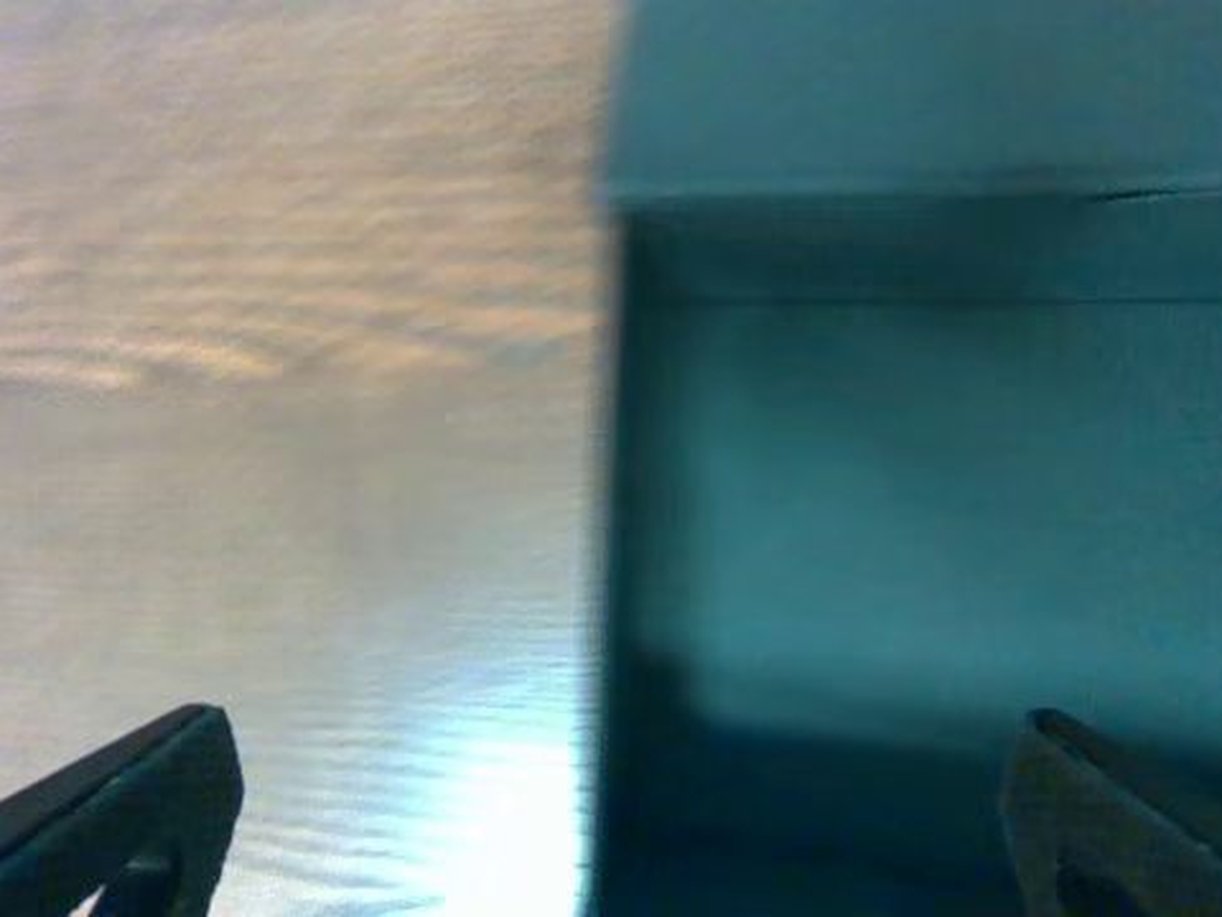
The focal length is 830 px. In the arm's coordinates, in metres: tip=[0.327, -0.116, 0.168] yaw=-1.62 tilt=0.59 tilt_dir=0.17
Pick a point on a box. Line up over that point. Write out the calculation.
Box: at (1019, 434)
Going straight down, the gripper lands at: (689, 628)
Offset right in the picture ≈ 0.104 m
Offset up in the picture ≈ 0.062 m
Picture right, in the arm's axes = (cos(yaw), sin(yaw)) = (cos(-1.62), sin(-1.62)) = (-0.049, -0.999)
Picture up, in the arm's axes = (-sin(yaw), cos(yaw)) = (0.999, -0.049)
Move = offset right * picture right + offset up * picture up = 0.104 * (-0.049, -0.999) + 0.062 * (0.999, -0.049) = (0.057, -0.107) m
Goal = tip + move = (0.327, -0.116) + (0.057, -0.107) = (0.384, -0.223) m
Distance to move = sqrt(0.057^2 + (-0.107)^2) = 0.121 m
Lined up to begin with (within 0.02 m)? 0.121 >= 0.02, so no
